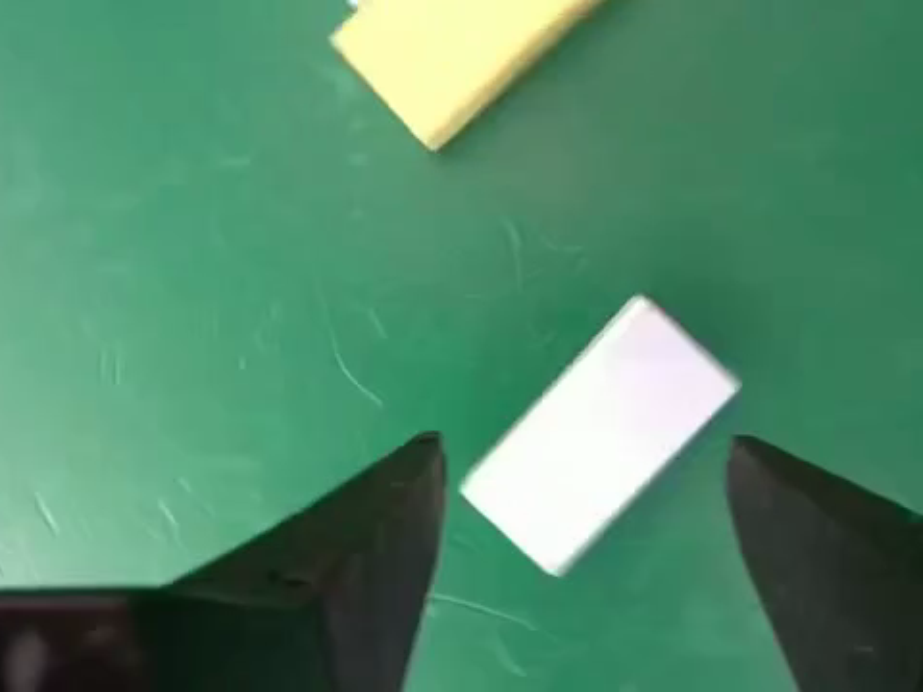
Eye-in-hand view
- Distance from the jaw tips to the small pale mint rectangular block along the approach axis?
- 1.0 in
